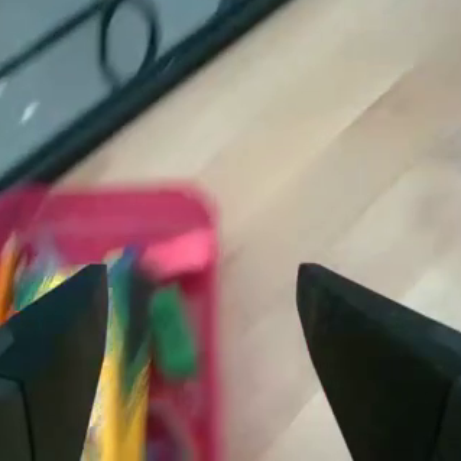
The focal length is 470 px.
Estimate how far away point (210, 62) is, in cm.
35.9
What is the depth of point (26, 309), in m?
0.082
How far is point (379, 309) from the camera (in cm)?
8.0
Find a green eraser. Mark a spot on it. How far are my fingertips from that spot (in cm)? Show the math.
Where the fingertips would meet: at (205, 287), depth ≈ 11.0 cm
Green eraser: at (174, 333), depth ≈ 22.7 cm
Ahead = object depth - fingertip depth = 22.7 - 11.0 = 11.7 cm
Right of the fingertips ≈ -0.4 cm
Down from the fingertips ≈ 4.3 cm
Total distance = √(ahead² + right² + down²) = √(11.7² + (-0.4)² + 4.3²) = 12.5 cm
